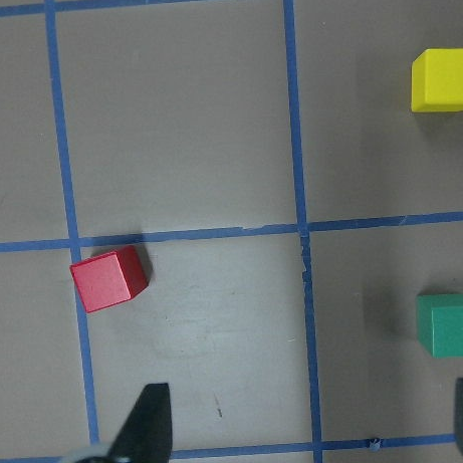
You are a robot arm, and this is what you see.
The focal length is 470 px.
**Question:** If a strip of tape covers one side edge of the picture far enough to hide the red block @ (x=107, y=279) but not the green cube @ (x=449, y=317), which edge is it on: left or right?
**Answer:** left

**Question:** Is the x-value of the green cube @ (x=449, y=317) larger than that of the red block @ (x=107, y=279) in the image?
**Answer:** yes

**Question:** If you read the photo like a line of Hebrew text, does the yellow cube @ (x=445, y=73) come before or after the middle?
**Answer:** before

**Question:** Sweeping a ruler's edge top-to-bottom across the picture, which object does it meet first, the green cube @ (x=449, y=317) or the yellow cube @ (x=445, y=73)?
**Answer:** the yellow cube

